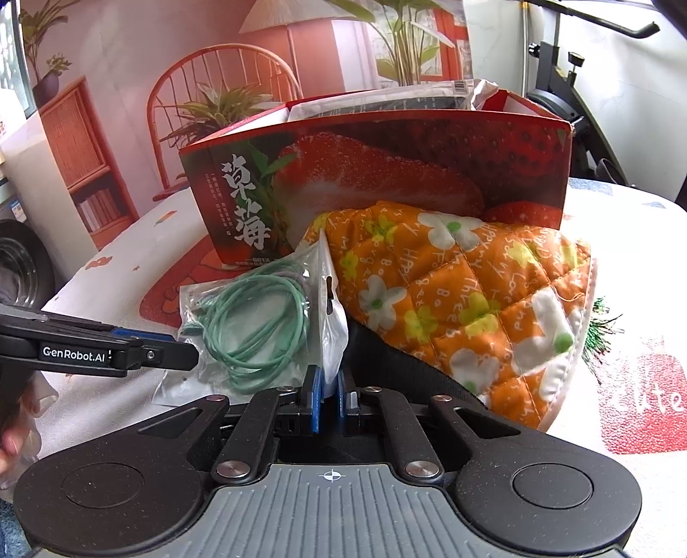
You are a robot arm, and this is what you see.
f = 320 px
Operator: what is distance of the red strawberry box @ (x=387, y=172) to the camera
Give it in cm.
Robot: 20.0 centimetres
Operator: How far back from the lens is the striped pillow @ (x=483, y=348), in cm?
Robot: This photo doesn't show any striped pillow.
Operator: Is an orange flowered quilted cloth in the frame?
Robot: yes
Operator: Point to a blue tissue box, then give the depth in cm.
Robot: I'd need a view that shows the blue tissue box, and this one doesn't.
